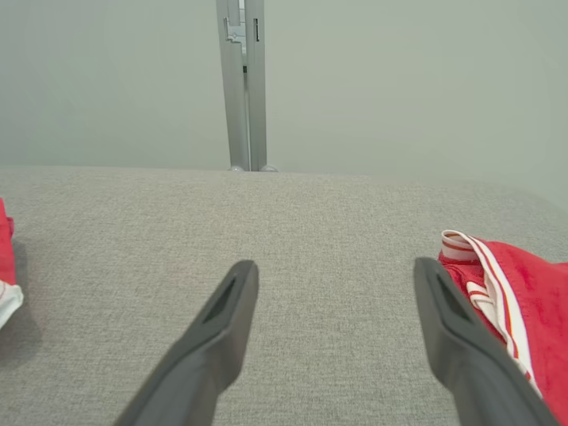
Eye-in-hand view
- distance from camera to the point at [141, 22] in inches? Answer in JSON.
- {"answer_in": 27.1}
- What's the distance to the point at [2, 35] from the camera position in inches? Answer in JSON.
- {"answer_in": 27.8}
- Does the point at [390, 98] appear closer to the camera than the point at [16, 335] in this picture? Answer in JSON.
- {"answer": false}
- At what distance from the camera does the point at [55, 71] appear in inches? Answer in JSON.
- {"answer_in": 28.8}
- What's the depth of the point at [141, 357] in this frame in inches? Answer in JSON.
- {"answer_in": 8.9}
